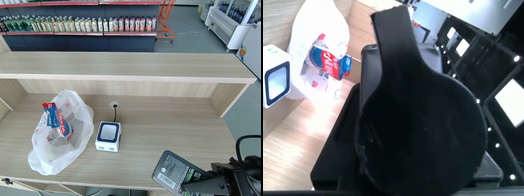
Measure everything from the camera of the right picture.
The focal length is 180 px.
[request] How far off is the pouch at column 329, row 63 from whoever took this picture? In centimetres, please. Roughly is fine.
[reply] 56
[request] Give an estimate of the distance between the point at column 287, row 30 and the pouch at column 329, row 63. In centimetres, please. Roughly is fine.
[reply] 17
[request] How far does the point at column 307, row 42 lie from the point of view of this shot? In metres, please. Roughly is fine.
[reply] 0.41
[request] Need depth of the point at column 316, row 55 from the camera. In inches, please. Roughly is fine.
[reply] 21
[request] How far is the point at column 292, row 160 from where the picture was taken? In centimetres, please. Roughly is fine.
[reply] 52
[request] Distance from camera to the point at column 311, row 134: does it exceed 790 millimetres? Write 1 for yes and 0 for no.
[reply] 0
